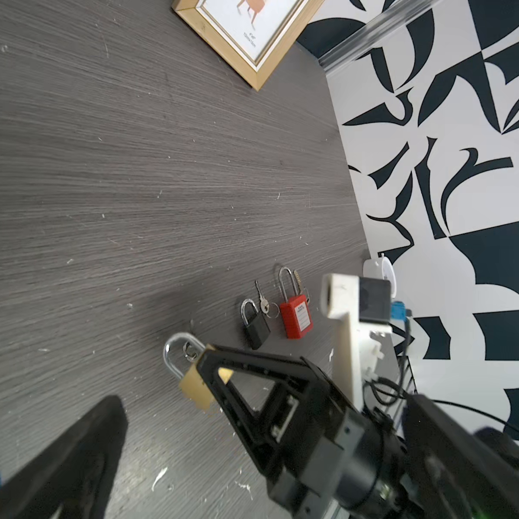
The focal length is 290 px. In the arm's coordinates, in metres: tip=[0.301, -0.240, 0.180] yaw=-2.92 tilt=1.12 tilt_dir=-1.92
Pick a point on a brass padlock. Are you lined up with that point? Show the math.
Brass padlock: at (192, 384)
Spot straight below the gripper: (74, 398)
Gap right in the image ≈ 0.067 m
Gap up in the image ≈ 0.006 m
Image right, in the arm's axes = (cos(yaw), sin(yaw)) = (cos(-2.92), sin(-2.92)) = (-0.976, -0.220)
Image up, in the arm's axes = (-sin(yaw), cos(yaw)) = (0.220, -0.976)
Move = gap right × image right + gap up × image up = 0.067 × (-0.976, -0.220) + 0.006 × (0.220, -0.976) = (-0.064, -0.021) m
New position = tip + move = (0.301, -0.240) + (-0.064, -0.021) = (0.237, -0.261) m
Distance to move = √((-0.064)² + (-0.021)²) = 0.067 m
Lined up (within 0.02 m)? 0.067 ≥ 0.02, so no
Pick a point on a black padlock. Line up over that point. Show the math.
Black padlock: at (258, 332)
Spot straight below the gripper: (74, 398)
Gap right in the image ≈ 0.172 m
Gap up in the image ≈ 0.055 m
Image right, in the arm's axes = (cos(yaw), sin(yaw)) = (cos(-2.92), sin(-2.92)) = (-0.976, -0.220)
Image up, in the arm's axes = (-sin(yaw), cos(yaw)) = (0.220, -0.976)
Move = gap right × image right + gap up × image up = 0.172 × (-0.976, -0.220) + 0.055 × (0.220, -0.976) = (-0.156, -0.092) m
New position = tip + move = (0.301, -0.240) + (-0.156, -0.092) = (0.145, -0.332) m
Distance to move = √((-0.156)² + (-0.092)²) = 0.181 m
Lined up already (within 0.02 m)? 0.181 ≥ 0.02, so no
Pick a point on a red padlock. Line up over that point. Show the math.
Red padlock: at (293, 307)
Spot straight below the gripper: (74, 398)
Gap right in the image ≈ 0.228 m
Gap up in the image ≈ 0.089 m
Image right, in the arm's axes = (cos(yaw), sin(yaw)) = (cos(-2.92), sin(-2.92)) = (-0.976, -0.220)
Image up, in the arm's axes = (-sin(yaw), cos(yaw)) = (0.220, -0.976)
Move = gap right × image right + gap up × image up = 0.228 × (-0.976, -0.220) + 0.089 × (0.220, -0.976) = (-0.203, -0.137) m
New position = tip + move = (0.301, -0.240) + (-0.203, -0.137) = (0.098, -0.377) m
Distance to move = √((-0.203)² + (-0.137)²) = 0.245 m
Lined up already (within 0.02 m)? 0.245 ≥ 0.02, so no
